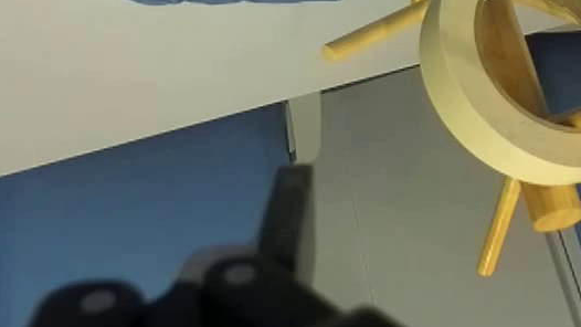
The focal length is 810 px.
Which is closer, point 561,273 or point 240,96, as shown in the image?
point 240,96

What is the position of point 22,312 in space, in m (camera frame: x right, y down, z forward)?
(-0.366, 0.202, 1.186)

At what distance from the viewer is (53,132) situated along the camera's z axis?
926 mm

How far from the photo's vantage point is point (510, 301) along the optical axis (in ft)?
4.535

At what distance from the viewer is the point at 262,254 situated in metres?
0.127

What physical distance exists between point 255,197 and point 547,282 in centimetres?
55.1

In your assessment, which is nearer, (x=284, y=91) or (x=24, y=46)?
(x=24, y=46)

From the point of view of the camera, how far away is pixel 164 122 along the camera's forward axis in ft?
3.079

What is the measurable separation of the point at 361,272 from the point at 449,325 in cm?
17.6

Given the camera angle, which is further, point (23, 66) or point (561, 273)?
point (561, 273)

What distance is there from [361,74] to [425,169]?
61.5cm

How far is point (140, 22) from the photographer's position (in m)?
0.766

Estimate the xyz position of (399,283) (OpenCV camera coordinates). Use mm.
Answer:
(192, 208, 1426)

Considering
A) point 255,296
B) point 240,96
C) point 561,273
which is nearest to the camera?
point 255,296

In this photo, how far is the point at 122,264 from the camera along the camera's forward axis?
1.183 m

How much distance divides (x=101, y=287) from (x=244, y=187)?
1.074 m

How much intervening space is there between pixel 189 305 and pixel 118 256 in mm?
1094

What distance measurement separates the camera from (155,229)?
1188 millimetres

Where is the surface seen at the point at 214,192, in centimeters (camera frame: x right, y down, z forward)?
(-10.7, 4.0, 119.0)

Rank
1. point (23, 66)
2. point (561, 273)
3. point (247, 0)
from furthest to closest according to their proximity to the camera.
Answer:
point (561, 273) → point (23, 66) → point (247, 0)

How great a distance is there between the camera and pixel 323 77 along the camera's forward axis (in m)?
0.894

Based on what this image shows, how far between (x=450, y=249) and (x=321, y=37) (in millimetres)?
713

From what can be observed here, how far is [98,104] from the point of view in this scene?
0.886m
